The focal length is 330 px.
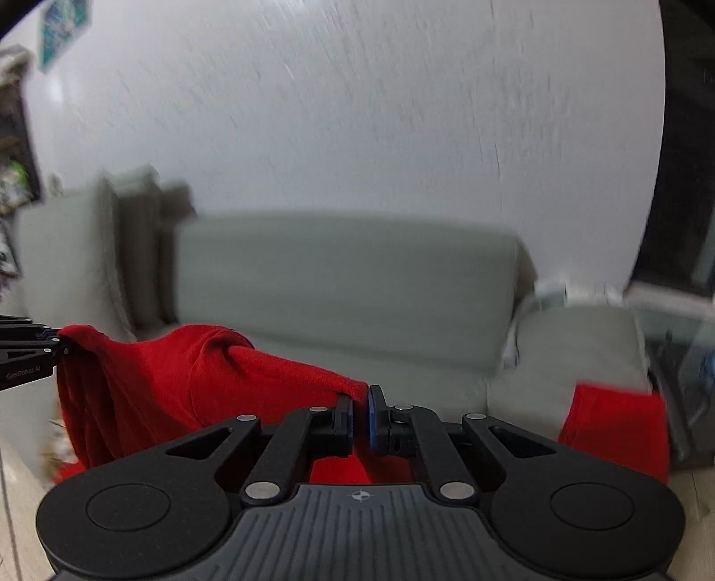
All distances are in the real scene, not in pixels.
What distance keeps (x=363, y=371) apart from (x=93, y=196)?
0.811 m

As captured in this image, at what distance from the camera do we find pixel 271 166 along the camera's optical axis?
762 millimetres

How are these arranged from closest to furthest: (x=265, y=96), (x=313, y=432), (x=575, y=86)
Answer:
(x=313, y=432) → (x=575, y=86) → (x=265, y=96)

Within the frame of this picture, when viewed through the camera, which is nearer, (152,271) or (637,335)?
(637,335)

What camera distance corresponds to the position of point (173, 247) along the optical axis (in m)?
0.860

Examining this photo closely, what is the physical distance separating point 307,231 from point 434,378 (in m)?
0.425

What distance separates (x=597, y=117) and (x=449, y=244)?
46.5 centimetres

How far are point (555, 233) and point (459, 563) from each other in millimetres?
809

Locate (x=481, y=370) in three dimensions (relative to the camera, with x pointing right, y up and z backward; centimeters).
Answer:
(25.2, -13.0, -67.0)

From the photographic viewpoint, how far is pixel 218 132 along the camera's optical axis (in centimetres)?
73.2

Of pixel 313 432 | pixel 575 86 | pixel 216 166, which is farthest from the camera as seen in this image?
pixel 216 166

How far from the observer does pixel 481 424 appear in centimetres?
8.3

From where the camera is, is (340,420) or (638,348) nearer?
(340,420)

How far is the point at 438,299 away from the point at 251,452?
24.89 inches

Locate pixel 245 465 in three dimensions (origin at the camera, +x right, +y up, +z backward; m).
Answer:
(-0.029, -0.038, -0.071)

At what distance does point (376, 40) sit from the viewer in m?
0.529

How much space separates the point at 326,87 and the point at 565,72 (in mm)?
528

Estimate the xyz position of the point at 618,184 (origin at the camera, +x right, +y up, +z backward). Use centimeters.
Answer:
(59.3, 29.1, -55.8)

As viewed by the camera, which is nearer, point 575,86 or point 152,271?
point 575,86

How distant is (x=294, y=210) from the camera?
821 mm

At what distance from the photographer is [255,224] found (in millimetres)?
783

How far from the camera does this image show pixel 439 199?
27.99 inches

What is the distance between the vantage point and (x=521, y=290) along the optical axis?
0.756m
